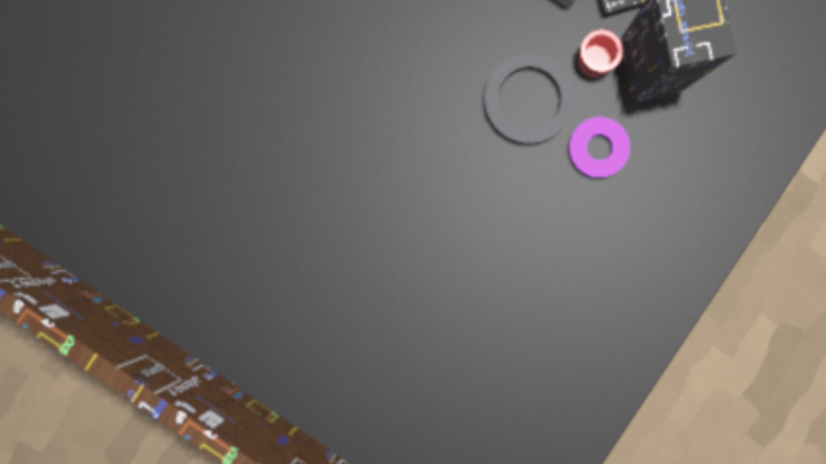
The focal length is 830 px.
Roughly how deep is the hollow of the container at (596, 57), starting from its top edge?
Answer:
5 centimeters
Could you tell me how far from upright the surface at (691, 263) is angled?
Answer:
90 degrees
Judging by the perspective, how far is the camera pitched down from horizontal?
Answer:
84 degrees
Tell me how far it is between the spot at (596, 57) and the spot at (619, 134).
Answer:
10 centimeters
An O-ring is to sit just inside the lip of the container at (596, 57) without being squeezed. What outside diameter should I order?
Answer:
4 centimeters
